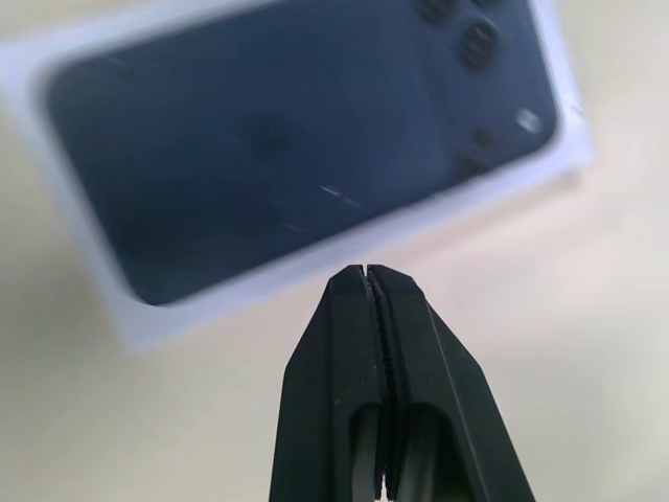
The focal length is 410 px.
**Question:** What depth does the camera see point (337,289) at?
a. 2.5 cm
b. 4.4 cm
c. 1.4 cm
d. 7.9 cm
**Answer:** d

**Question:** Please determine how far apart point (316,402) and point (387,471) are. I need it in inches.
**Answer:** 0.7 in

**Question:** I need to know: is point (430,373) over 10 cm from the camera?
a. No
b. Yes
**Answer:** a

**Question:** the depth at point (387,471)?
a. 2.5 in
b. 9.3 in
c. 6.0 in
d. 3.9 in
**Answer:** a

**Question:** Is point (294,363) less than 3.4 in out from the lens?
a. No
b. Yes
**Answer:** b

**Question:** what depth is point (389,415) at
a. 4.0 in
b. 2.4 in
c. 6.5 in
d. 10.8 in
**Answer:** b

